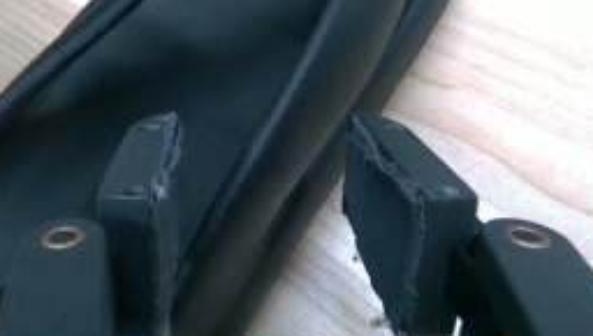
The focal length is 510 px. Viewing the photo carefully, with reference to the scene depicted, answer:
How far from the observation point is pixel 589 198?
6.11 inches

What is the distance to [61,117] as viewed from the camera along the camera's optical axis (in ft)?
0.552

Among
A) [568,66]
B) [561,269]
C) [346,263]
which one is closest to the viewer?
[561,269]

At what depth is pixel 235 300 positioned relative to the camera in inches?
4.57

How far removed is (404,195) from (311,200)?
2.33 inches

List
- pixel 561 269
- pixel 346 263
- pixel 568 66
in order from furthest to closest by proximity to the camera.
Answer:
pixel 568 66
pixel 346 263
pixel 561 269

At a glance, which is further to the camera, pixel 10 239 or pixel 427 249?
pixel 10 239

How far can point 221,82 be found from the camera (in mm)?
169

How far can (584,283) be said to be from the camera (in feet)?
0.221

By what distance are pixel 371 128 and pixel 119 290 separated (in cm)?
5.3

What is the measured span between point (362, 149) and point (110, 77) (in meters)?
0.116

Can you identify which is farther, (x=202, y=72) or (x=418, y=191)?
(x=202, y=72)

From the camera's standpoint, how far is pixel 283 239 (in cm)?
13.4

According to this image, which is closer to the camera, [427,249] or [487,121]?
[427,249]

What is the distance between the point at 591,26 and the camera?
179mm

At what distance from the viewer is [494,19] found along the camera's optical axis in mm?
184

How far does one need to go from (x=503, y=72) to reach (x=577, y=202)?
4.6 cm

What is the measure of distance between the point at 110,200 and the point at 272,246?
63 millimetres

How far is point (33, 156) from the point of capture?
165 mm

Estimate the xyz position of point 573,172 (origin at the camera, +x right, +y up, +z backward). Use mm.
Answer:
(79, -1, -158)

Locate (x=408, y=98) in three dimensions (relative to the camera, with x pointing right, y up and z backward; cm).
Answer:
(3.7, 2.3, -17.3)

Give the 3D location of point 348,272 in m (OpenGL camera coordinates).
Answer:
(0.014, -0.030, -0.151)
